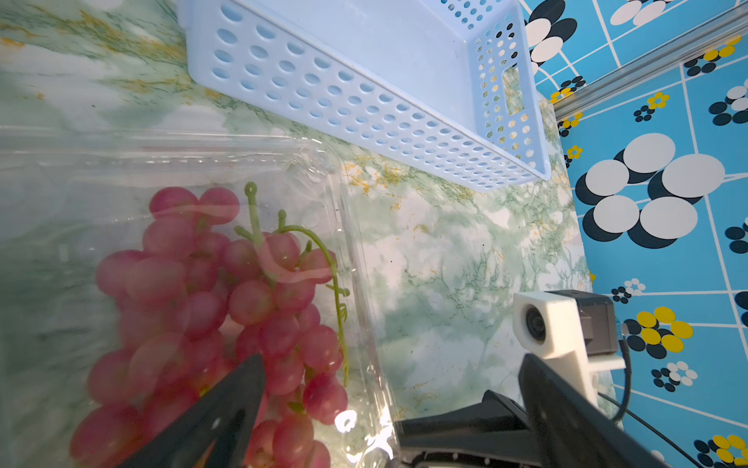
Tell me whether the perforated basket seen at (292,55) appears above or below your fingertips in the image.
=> above
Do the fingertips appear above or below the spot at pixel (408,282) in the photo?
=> below
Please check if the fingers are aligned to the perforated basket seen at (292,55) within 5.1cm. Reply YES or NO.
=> NO
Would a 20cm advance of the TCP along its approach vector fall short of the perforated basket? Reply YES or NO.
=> NO
